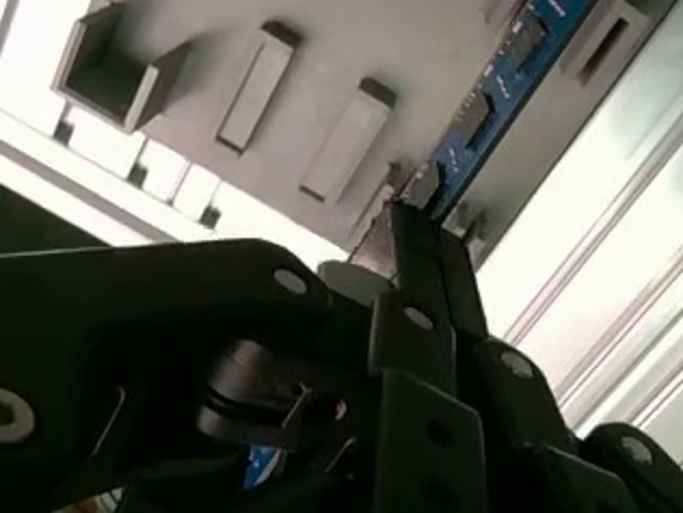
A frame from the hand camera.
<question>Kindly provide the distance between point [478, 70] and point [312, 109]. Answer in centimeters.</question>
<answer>My estimate is 7.4 centimeters.</answer>
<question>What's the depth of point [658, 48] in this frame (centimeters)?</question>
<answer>Estimated at 35.7 centimeters.</answer>
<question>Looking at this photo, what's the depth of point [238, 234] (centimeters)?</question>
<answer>I'd estimate 42.3 centimeters.</answer>
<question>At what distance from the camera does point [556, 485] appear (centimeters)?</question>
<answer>Maybe 9.8 centimeters.</answer>
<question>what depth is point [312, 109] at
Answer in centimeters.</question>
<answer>Roughly 38.3 centimeters from the viewpoint.</answer>
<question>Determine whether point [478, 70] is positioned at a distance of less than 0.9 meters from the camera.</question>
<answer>yes</answer>
